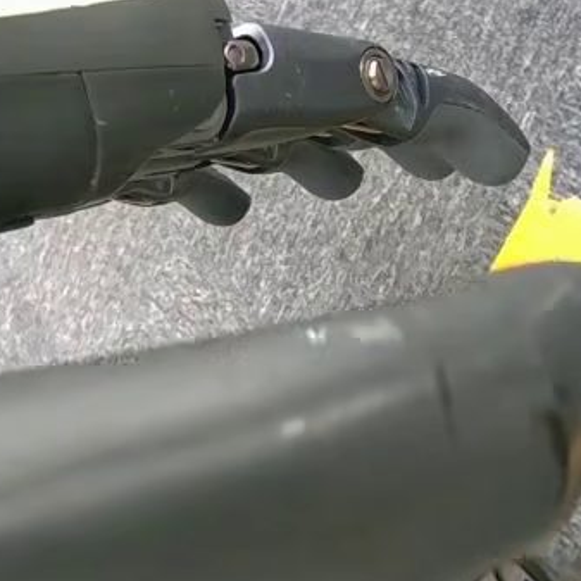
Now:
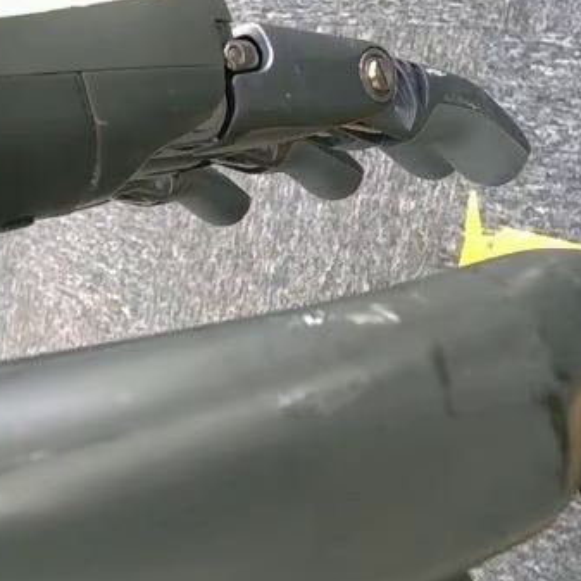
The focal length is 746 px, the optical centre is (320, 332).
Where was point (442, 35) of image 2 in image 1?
out of view
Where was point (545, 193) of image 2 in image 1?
out of view
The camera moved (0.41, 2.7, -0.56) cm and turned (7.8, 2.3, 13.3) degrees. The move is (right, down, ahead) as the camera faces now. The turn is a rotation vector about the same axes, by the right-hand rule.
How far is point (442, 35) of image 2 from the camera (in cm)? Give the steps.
Match in image 1: out of view, so can't triangulate
Depth by eye ~ 89.8 cm
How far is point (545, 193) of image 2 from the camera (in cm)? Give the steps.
Match in image 1: out of view, so can't triangulate
Depth by eye ~ 80.0 cm
